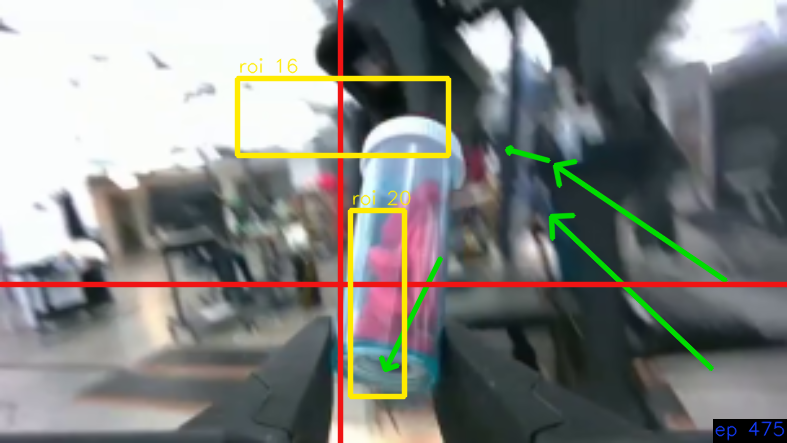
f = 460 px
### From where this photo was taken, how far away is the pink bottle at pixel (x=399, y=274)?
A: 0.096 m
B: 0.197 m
A

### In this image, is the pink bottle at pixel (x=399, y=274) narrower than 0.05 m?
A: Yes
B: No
A

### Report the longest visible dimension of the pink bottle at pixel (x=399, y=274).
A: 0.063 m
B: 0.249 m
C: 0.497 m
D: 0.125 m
A

